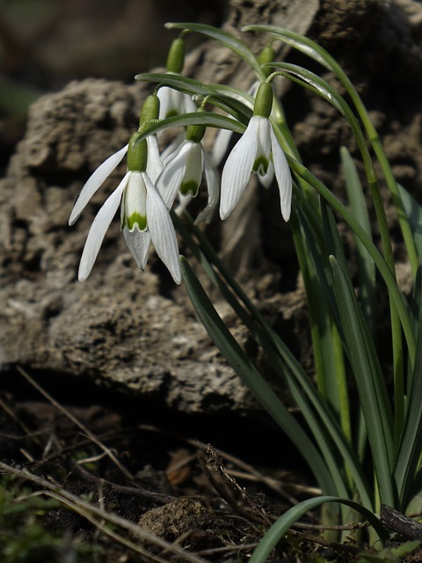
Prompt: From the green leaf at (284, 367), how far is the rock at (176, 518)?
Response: about 66 mm

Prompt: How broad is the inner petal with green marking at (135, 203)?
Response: about 6 mm

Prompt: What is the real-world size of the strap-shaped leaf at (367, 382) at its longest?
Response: about 79 mm

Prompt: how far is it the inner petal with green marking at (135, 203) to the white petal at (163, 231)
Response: about 12 mm

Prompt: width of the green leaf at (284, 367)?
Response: about 8 mm

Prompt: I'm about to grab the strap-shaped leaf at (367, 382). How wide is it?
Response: about 8 mm

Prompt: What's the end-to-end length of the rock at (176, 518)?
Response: about 23 mm

